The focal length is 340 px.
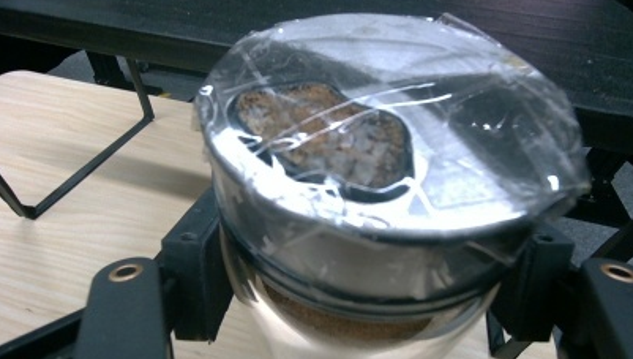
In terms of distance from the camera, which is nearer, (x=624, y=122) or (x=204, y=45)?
(x=624, y=122)

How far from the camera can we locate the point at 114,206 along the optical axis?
13.54 inches

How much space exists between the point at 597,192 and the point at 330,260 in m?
1.48

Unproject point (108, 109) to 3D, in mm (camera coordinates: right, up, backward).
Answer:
(-289, 96, -473)

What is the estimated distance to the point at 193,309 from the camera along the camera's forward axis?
0.07 m

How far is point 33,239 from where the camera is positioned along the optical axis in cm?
31.1

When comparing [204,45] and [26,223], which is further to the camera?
[26,223]

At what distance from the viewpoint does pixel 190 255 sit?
7.1 cm

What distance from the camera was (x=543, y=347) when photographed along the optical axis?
10.31 inches

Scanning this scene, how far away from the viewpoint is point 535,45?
0.17 meters

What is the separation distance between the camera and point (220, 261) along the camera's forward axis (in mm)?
81

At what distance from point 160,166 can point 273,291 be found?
36.9 cm

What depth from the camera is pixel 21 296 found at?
10.65 inches

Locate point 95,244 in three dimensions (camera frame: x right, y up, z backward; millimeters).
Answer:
(-201, -59, -310)

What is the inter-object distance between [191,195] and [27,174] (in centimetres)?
18.6

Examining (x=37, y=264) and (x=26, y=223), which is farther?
(x=26, y=223)

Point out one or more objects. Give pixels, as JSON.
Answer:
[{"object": "glass jar", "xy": [379, 185]}]

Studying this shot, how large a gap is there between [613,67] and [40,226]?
0.44 metres
